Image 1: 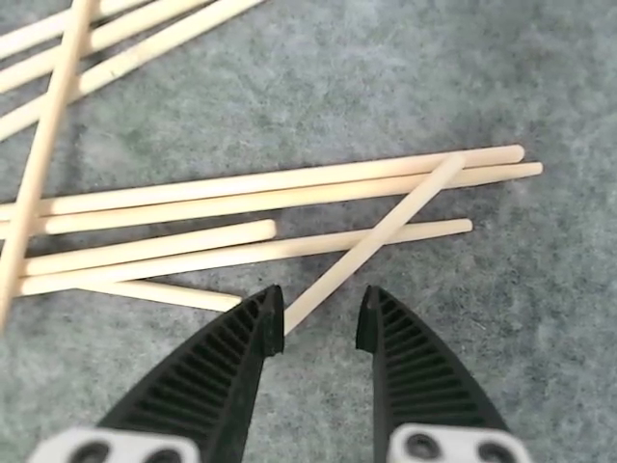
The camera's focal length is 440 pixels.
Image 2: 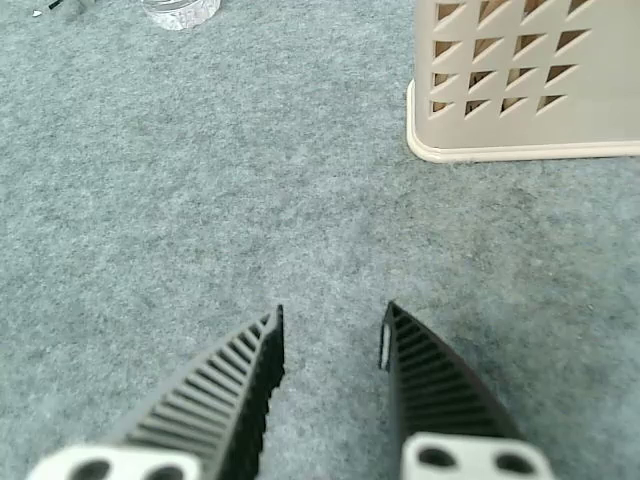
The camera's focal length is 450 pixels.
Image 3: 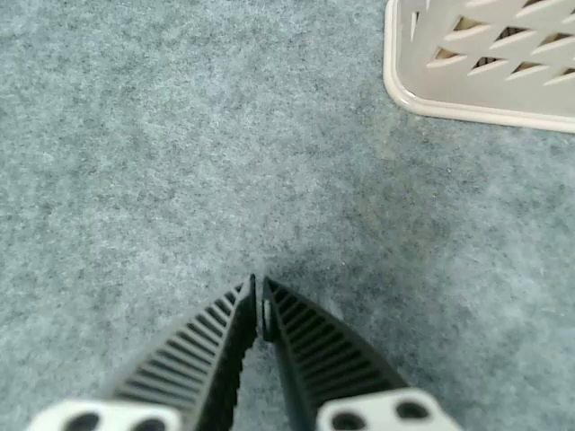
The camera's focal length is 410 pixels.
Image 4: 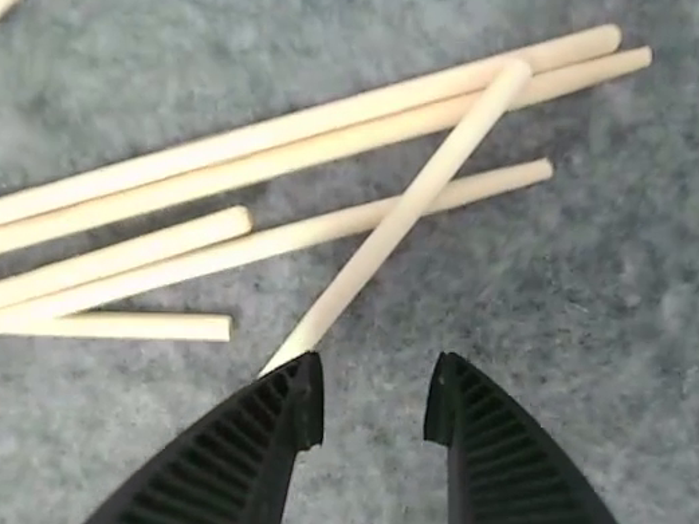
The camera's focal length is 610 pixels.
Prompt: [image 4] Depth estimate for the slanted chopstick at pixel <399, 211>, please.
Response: 0.122 meters

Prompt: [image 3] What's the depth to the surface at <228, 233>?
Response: 0.155 meters

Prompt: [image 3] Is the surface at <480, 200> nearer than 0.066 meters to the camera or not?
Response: no

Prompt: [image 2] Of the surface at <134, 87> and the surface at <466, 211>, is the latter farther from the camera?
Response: no

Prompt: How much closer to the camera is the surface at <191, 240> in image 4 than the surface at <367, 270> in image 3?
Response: 0.024 meters

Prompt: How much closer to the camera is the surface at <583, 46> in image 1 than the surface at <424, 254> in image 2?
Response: 0.054 meters

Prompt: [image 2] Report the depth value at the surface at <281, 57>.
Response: 0.272 meters

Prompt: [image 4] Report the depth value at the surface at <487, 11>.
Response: 0.127 meters

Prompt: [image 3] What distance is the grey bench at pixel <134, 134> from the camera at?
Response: 0.159 meters

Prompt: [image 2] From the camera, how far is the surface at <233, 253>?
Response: 0.206 meters

